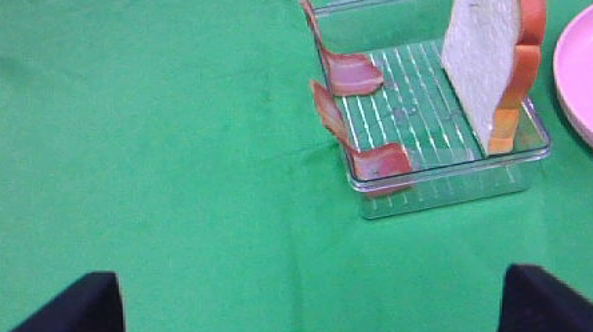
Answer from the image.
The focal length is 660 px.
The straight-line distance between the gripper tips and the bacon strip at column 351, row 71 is 0.44 m.
